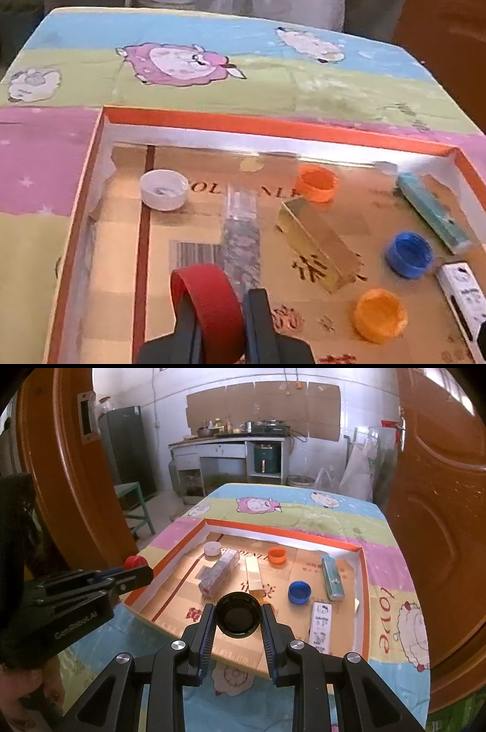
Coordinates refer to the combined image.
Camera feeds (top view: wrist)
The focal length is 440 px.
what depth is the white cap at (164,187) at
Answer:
0.273 metres
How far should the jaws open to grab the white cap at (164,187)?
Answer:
0.031 metres
